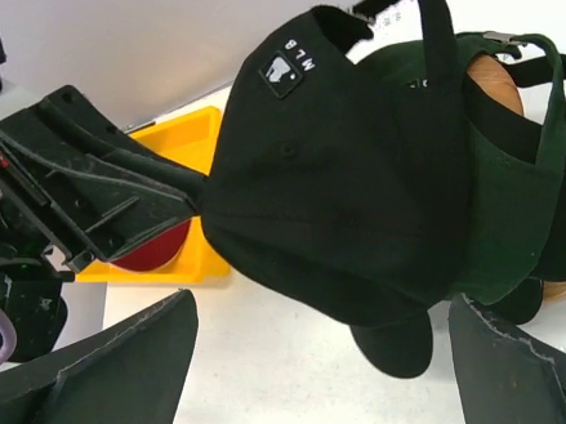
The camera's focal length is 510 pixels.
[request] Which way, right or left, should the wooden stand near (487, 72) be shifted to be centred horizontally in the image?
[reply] Left.
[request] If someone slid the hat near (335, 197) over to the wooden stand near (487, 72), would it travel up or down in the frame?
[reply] Up.
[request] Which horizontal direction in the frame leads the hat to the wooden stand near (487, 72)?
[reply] Right.
